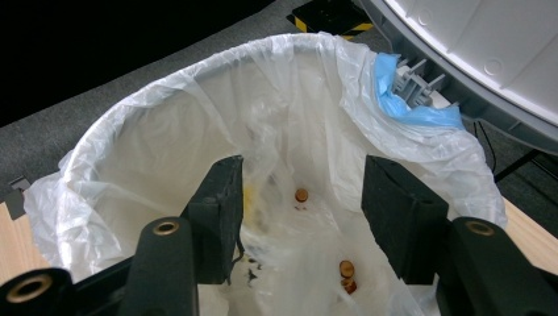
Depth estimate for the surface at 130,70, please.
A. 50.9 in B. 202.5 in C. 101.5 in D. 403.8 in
A
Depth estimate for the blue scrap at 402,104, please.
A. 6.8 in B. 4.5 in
A
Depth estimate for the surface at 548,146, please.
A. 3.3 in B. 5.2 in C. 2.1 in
B
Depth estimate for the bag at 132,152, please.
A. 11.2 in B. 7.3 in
B
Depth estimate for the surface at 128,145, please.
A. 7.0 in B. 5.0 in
A
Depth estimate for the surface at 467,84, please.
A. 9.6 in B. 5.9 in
B
